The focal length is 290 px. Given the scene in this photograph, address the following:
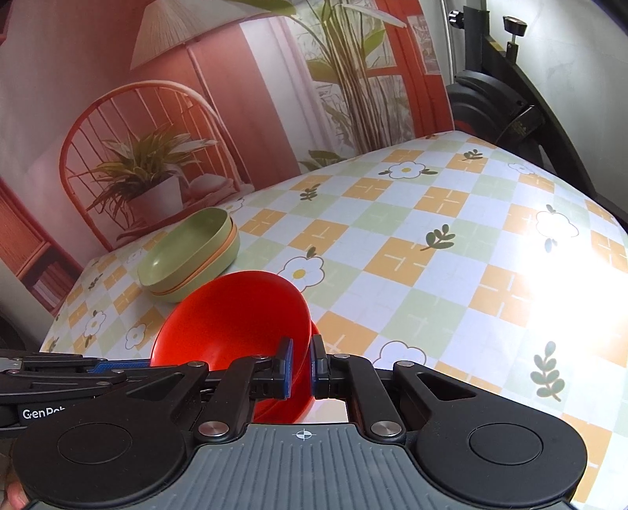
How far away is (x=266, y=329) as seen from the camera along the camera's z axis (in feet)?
0.628

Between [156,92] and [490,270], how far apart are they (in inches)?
24.53

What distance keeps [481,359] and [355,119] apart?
0.557 metres

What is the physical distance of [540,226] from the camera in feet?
0.778

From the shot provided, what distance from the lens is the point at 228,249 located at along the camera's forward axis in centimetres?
35.0

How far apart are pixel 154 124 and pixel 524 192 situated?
2.150 feet

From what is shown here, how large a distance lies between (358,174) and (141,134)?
45.0 centimetres

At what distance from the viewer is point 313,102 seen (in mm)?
539

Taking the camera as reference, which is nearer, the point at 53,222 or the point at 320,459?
the point at 320,459

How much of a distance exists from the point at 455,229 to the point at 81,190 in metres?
0.739

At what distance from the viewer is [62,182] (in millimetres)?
492

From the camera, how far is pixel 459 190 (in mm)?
324

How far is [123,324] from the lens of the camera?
372mm

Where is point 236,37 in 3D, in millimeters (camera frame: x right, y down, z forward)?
(-123, -451, 416)

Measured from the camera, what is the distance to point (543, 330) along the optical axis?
6.79 inches

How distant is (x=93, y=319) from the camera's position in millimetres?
417

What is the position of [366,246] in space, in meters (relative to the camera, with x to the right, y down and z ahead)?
(0.071, -0.030, 0.313)

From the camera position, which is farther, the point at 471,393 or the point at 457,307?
the point at 457,307

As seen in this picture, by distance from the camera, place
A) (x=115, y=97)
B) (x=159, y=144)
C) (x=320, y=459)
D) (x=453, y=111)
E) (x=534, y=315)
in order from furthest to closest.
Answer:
(x=453, y=111), (x=159, y=144), (x=115, y=97), (x=534, y=315), (x=320, y=459)

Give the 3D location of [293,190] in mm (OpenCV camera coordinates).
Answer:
(-11, -136, 469)

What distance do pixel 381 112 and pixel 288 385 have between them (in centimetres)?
63.4

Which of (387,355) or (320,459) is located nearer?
(320,459)

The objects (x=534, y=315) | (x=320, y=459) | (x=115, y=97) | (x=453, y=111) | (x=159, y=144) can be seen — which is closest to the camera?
(x=320, y=459)
